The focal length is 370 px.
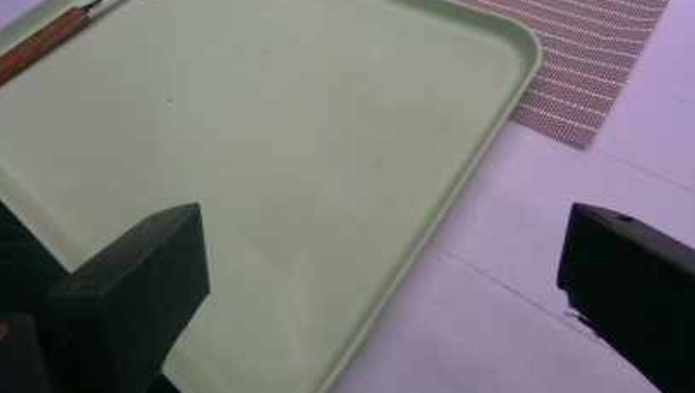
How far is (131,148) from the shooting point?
0.237m

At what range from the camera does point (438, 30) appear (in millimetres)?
250

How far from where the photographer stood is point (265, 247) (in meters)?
0.191

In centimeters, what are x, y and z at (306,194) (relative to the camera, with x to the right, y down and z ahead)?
(-2.2, -0.1, 20.3)

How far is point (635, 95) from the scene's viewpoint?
21.0 centimetres

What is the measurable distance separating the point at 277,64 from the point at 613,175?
0.695 feet

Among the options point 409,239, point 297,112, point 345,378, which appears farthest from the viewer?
point 297,112

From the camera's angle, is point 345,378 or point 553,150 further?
point 553,150

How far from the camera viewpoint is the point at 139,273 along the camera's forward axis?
6.5cm

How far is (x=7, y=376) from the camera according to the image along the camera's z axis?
4.7 cm

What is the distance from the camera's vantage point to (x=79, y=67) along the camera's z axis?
28.3 centimetres

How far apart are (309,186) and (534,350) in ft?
0.432

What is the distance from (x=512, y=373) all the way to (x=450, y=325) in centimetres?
3.0

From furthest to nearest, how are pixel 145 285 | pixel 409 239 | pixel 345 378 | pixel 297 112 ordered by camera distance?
pixel 297 112, pixel 409 239, pixel 345 378, pixel 145 285

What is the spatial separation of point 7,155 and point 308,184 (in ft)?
0.692

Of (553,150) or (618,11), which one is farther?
(618,11)

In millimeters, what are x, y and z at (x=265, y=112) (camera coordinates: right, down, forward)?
(-52, -53, 236)

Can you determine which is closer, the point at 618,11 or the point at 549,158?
the point at 549,158

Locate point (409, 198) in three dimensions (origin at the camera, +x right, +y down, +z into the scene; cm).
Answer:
(3.2, 0.1, 19.4)

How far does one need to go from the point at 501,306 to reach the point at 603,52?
17.4 cm

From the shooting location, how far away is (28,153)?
24.7 centimetres

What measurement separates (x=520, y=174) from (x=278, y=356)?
0.494ft

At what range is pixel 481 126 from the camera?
0.689 ft
